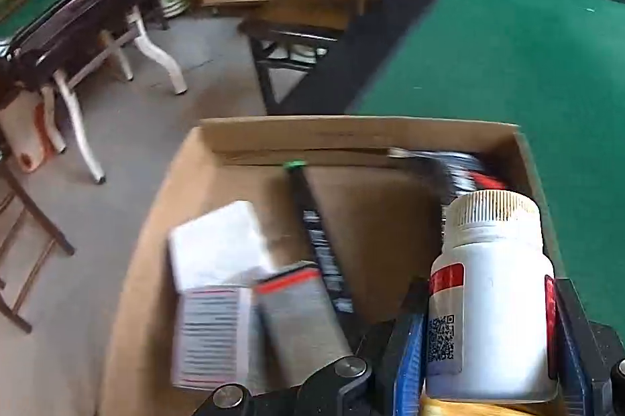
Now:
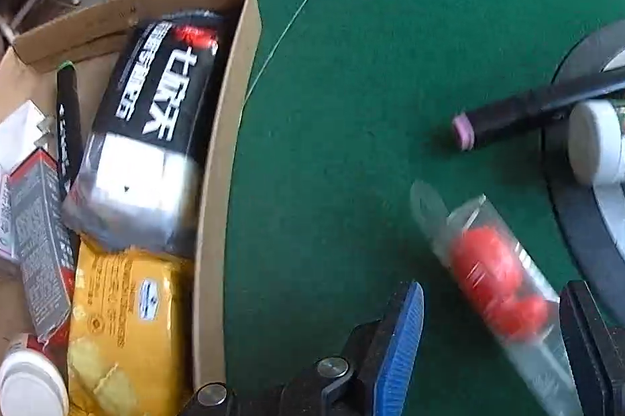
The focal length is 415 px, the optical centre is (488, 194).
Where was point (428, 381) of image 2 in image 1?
out of view
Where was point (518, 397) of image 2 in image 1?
out of view
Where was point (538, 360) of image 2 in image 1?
out of view
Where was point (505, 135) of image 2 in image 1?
out of view
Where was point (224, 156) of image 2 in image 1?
hidden
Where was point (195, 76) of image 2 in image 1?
hidden
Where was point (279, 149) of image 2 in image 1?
hidden
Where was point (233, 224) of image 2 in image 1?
hidden
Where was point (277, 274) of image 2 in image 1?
hidden
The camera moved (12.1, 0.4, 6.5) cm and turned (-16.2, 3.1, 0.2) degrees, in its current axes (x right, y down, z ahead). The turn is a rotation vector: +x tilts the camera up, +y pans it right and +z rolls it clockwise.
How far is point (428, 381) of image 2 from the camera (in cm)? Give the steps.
In image 1: out of view, so can't triangulate
Depth ≈ 13.8 cm
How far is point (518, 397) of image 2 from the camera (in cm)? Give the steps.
In image 1: out of view, so can't triangulate
Depth ≈ 14.0 cm
